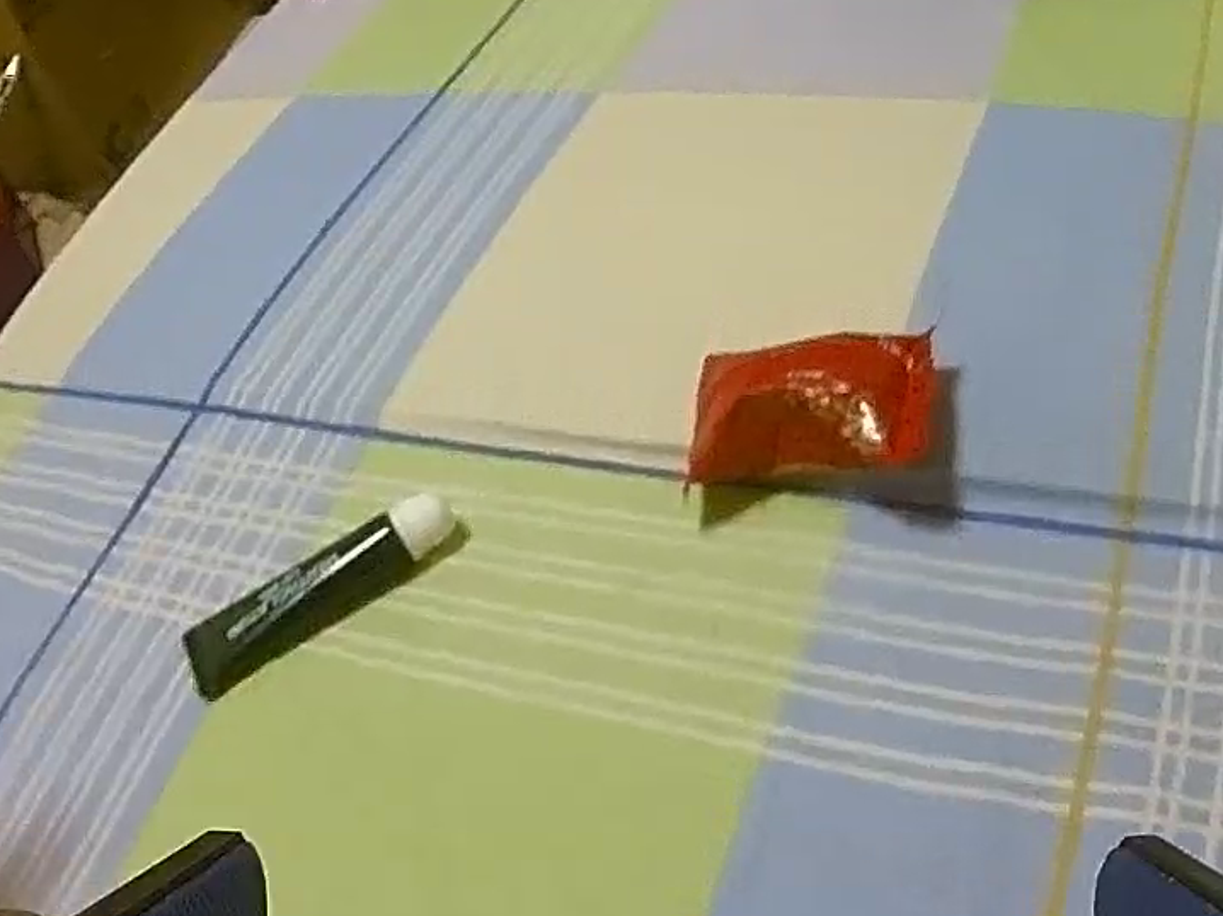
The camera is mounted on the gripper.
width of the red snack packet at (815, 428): 3.3 centimeters.
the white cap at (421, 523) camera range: 33.1 centimeters.
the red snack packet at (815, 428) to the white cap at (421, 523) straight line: 10.5 centimeters.
